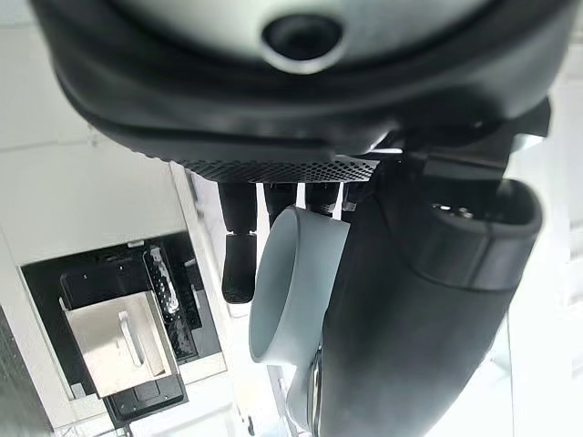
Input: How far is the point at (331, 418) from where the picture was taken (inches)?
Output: Roughly 3.5 inches from the viewpoint.
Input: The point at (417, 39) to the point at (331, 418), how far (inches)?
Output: ~4.0 inches
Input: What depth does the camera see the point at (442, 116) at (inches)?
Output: 2.0 inches.
